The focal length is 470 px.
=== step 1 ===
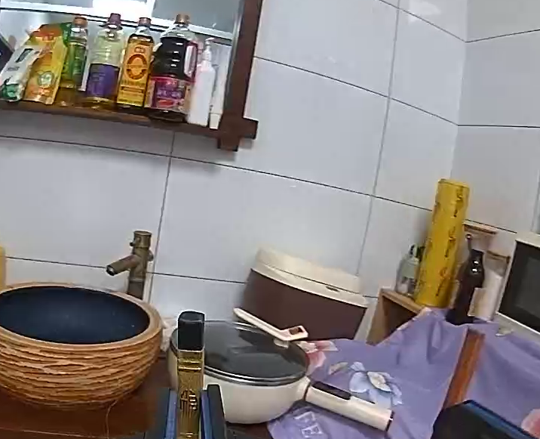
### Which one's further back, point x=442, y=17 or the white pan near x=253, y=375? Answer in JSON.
{"value": "point x=442, y=17"}

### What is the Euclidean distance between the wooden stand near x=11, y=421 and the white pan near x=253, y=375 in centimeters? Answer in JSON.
{"value_cm": 44.1}

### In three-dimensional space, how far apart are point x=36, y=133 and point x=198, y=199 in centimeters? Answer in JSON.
{"value_cm": 44.4}

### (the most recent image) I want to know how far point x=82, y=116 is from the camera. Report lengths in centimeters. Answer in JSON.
{"value_cm": 101.7}

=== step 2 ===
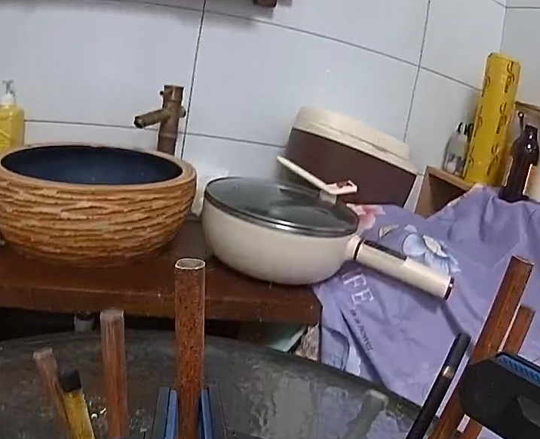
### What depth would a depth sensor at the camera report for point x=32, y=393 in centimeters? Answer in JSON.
{"value_cm": 41.1}

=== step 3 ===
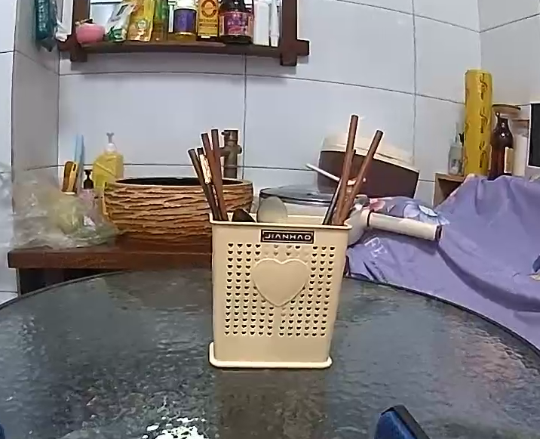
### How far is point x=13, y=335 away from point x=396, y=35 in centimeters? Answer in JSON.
{"value_cm": 152.0}

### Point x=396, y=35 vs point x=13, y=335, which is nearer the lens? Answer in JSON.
{"value": "point x=13, y=335"}

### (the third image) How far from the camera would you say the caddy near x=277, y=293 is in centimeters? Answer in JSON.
{"value_cm": 47.0}

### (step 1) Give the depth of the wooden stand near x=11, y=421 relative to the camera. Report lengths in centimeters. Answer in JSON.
{"value_cm": 64.5}

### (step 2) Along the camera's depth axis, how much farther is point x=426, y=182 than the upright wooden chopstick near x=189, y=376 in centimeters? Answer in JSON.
{"value_cm": 120.9}

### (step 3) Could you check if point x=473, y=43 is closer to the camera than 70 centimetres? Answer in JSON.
{"value": false}

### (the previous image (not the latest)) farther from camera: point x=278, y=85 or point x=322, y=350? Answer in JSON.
{"value": "point x=278, y=85"}

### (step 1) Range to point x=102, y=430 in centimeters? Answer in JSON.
{"value_cm": 69.9}

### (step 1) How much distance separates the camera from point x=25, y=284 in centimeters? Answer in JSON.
{"value_cm": 94.5}

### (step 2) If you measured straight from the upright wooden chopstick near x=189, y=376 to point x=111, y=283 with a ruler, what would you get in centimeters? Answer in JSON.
{"value_cm": 60.5}

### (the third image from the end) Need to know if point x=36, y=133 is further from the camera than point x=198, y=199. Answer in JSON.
{"value": false}

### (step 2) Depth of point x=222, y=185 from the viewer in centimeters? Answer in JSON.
{"value_cm": 85.2}

